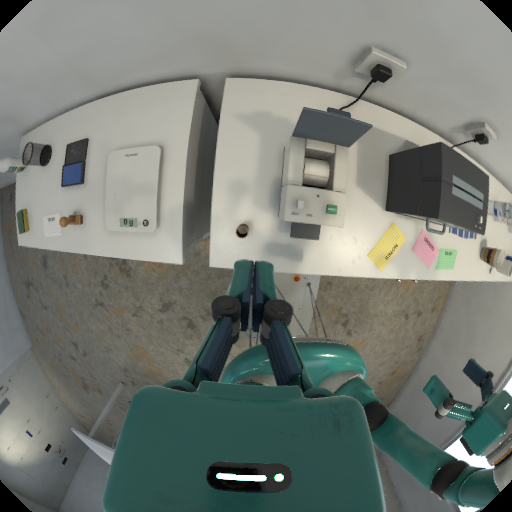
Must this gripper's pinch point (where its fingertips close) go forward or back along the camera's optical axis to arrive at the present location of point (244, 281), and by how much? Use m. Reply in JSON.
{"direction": "back", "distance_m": 0.018}

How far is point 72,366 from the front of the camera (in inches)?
67.89

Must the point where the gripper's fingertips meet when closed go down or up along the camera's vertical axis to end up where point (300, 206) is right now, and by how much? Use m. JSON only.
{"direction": "up", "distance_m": 0.110}

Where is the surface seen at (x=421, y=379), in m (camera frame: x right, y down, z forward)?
(1.992, 1.486, 1.571)

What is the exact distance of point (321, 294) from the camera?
1.428m

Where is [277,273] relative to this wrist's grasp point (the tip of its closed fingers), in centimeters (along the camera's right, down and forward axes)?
(12.4, 7.9, 101.4)

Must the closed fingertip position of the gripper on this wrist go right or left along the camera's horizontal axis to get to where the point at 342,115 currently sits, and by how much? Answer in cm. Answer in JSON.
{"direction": "right", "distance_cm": 13.6}

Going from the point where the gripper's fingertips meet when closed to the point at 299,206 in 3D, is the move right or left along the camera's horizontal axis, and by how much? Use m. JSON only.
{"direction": "right", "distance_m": 0.081}

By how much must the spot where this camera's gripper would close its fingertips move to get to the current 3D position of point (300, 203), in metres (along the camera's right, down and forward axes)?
(0.083, -0.116, 0.224)

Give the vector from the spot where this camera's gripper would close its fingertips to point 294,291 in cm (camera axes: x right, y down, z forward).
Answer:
(22.9, 18.9, 104.4)

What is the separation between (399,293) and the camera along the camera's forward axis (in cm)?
144.8

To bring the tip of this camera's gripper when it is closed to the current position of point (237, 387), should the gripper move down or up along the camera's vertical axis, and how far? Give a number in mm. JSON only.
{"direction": "down", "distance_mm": 20}

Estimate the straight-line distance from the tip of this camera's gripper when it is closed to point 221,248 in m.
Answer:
0.369

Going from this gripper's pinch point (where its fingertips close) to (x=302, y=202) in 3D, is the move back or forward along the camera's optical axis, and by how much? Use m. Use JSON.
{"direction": "forward", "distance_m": 0.223}

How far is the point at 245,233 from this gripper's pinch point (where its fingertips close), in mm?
358

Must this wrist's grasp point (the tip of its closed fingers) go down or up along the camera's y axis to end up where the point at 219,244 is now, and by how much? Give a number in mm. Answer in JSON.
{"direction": "up", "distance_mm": 48}

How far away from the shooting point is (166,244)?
1.602 feet
